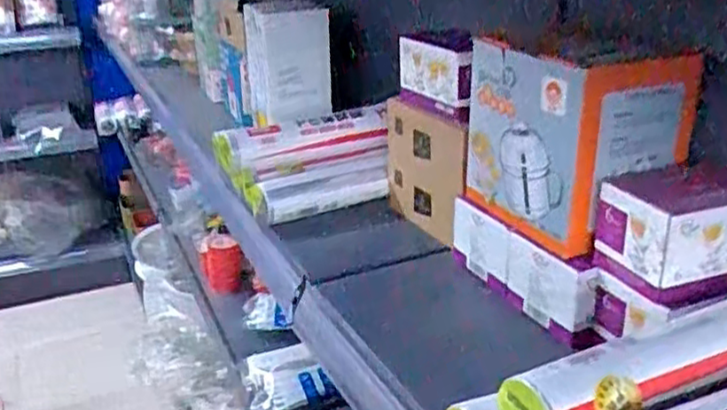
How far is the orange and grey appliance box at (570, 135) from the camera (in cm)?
67.5
